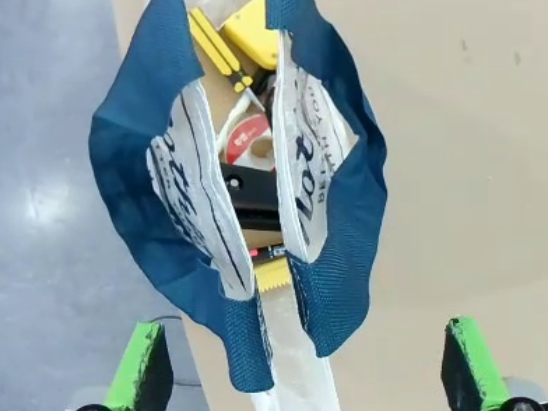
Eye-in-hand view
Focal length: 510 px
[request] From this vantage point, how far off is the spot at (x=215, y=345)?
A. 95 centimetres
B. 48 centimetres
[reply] B
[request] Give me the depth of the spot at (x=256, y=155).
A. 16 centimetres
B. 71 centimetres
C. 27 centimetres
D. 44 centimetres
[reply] D
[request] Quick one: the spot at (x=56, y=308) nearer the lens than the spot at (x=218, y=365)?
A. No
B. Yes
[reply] A
